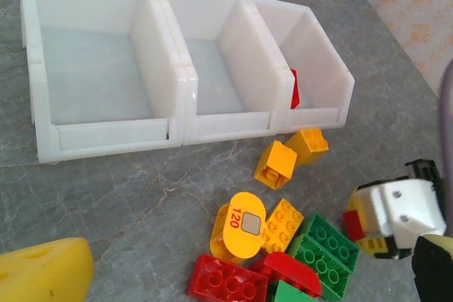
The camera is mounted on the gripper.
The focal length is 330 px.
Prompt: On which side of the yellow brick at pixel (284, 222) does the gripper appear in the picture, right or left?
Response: left

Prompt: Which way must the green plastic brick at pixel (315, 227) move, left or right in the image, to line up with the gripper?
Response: left

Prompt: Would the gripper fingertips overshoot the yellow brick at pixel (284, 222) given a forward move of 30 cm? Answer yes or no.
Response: yes

